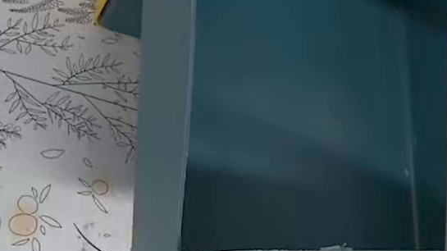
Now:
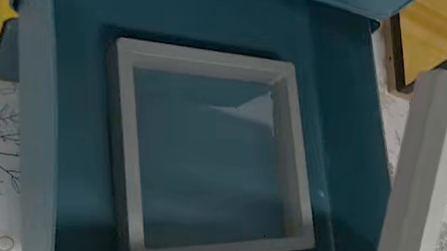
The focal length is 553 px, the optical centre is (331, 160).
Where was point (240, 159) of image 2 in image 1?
[336, 126]
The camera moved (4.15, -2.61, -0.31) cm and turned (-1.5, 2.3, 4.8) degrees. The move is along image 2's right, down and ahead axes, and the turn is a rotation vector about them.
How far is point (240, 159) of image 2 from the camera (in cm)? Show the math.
In image 1: (336, 126)
Lens distortion: small
With the camera's turn undone = (336, 126) rotated by (1.5, -2.3, -4.8) degrees = (310, 112)
Disparity in x = 310 - 240 = 70 px
Pixels from centre = 310 - 331 = -21 px
Depth = (focal length * move right - pixels from centre * move ahead) / disparity = (553 * 4.15 - (-21) * (-0.31)) / 70 = (2294.95 - 6.51) / 70 = 2288.44 / 70 = 32.7 cm
